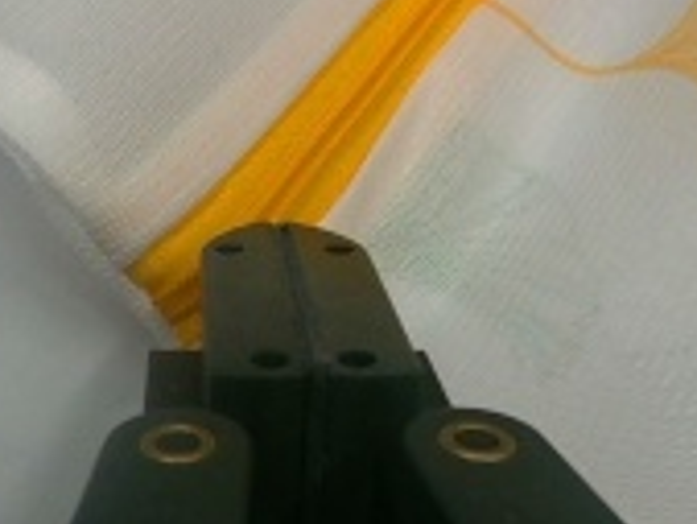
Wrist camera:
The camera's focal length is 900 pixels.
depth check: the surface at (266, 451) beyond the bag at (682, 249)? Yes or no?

no

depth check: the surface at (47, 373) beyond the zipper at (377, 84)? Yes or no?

no

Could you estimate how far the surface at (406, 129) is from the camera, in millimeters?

133 mm

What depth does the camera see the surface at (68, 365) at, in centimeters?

10.8 cm

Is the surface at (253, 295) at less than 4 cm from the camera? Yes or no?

no

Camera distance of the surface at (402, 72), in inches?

5.4 in

